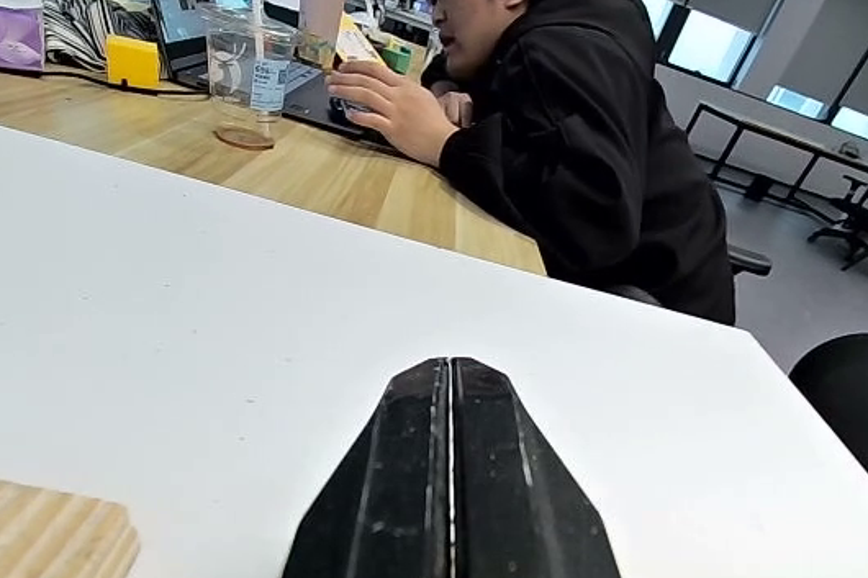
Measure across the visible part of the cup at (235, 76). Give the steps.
True size ≈ 8.2 cm
Opposite edges: (208, 76), (285, 76)
Size in pixels = 285 - 208 = 77 px
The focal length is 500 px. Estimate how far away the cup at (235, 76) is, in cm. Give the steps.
Depth = focal length · true size / size in pixels = 500 · 8.2 / 77 = 53.2 cm
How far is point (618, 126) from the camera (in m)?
0.601
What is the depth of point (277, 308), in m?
0.311
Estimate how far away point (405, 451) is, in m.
0.067
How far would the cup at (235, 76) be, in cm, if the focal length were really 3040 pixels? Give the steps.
Depth = focal length · true size / size in pixels = 3040 · 8.2 / 77 = 323.7 cm
